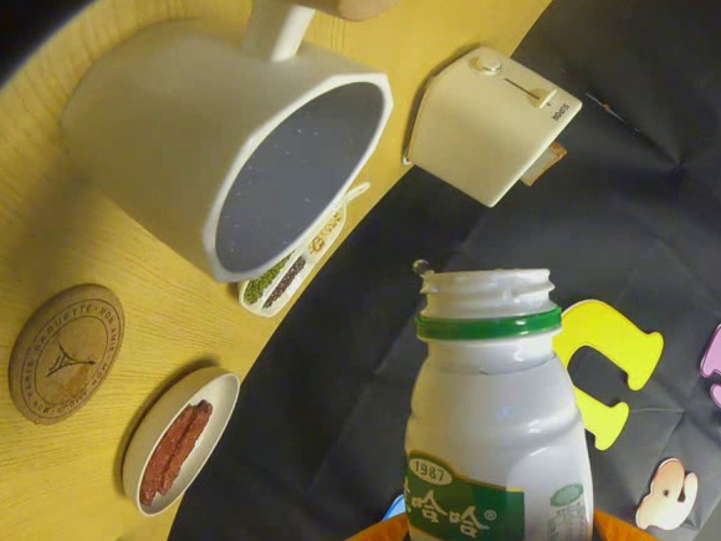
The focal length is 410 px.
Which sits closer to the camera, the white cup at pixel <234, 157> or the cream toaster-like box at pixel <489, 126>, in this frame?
the white cup
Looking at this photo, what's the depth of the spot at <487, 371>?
roughly 83 millimetres
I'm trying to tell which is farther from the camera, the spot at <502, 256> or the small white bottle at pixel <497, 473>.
the spot at <502, 256>
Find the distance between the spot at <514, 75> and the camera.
roughly 389 millimetres
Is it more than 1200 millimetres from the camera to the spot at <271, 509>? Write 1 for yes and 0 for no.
0
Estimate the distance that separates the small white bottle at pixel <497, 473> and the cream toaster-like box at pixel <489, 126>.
roughly 400 millimetres
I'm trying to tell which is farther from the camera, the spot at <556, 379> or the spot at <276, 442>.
the spot at <276, 442>
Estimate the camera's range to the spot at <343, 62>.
roughly 100 millimetres
